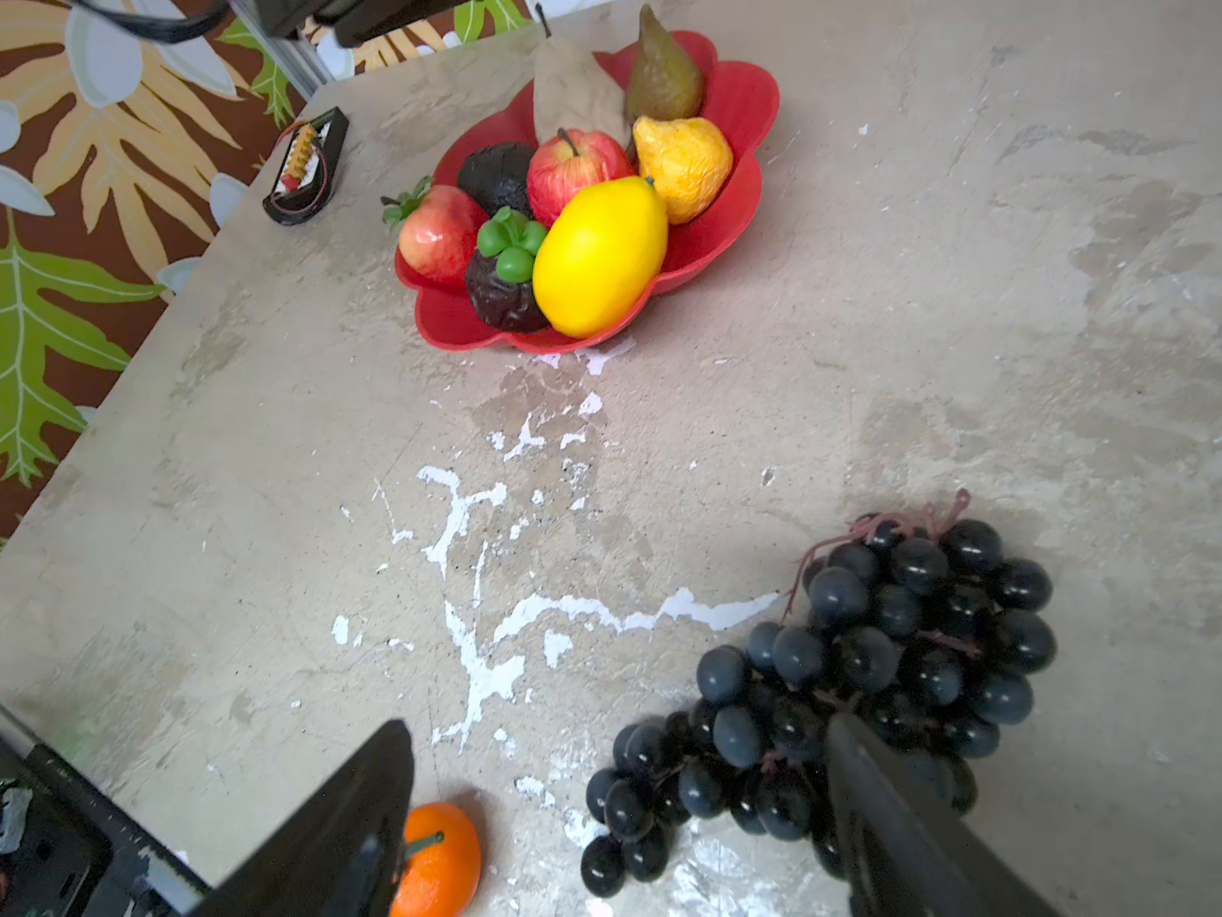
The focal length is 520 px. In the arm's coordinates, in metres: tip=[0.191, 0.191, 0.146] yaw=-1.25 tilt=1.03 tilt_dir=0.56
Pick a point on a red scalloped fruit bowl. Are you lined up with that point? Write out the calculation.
Red scalloped fruit bowl: pixel (740, 106)
Where the gripper would land if lowered vertically: (718, 758)
Error right in the image ≈ 0.050 m
Error up in the image ≈ 0.322 m
Image right, in the arm's axes = (cos(yaw), sin(yaw)) = (cos(-1.25), sin(-1.25)) = (0.315, -0.949)
Image up, in the arm's axes = (-sin(yaw), cos(yaw)) = (0.949, 0.315)
Move = error right · image right + error up · image up = 0.050 · (0.315, -0.949) + 0.322 · (0.949, 0.315) = (0.321, 0.054) m
Goal = tip + move = (0.191, 0.191) + (0.321, 0.054) = (0.512, 0.245) m
Distance to move = √(0.321² + 0.054²) = 0.326 m
Lined up (within 0.02 m)? 0.326 ≥ 0.02, so no
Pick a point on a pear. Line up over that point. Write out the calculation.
Pear: pixel (664, 93)
Where the gripper would land if lowered vertically: (718, 758)
Error right in the image ≈ 0.008 m (as if seen from straight overhead; perspective puts the point's pixel left of the landing spot)
Error up in the image ≈ 0.330 m
Image right, in the arm's axes = (cos(yaw), sin(yaw)) = (cos(-1.25), sin(-1.25)) = (0.315, -0.949)
Image up, in the arm's axes = (-sin(yaw), cos(yaw)) = (0.949, 0.315)
Move = error right · image right + error up · image up = 0.008 · (0.315, -0.949) + 0.330 · (0.949, 0.315) = (0.316, 0.096) m
Goal = tip + move = (0.191, 0.191) + (0.316, 0.096) = (0.507, 0.287) m
Distance to move = √(0.316² + 0.096²) = 0.330 m
Already lined up (within 0.02 m)? 0.330 ≥ 0.02, so no
